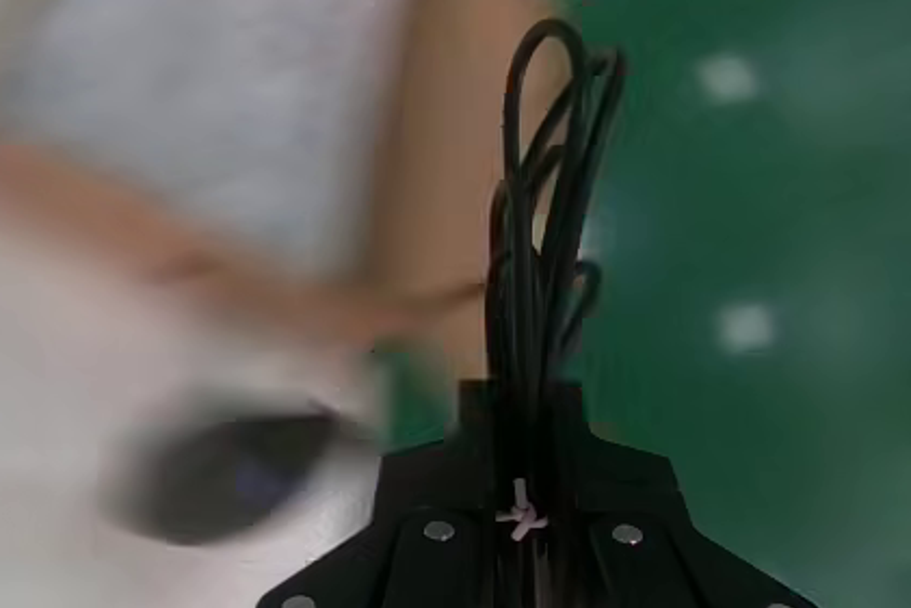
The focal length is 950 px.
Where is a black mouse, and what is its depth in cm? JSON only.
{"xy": [215, 474], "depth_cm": 38.8}
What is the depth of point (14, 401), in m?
0.346
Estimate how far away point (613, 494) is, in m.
0.121
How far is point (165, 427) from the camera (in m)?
0.380
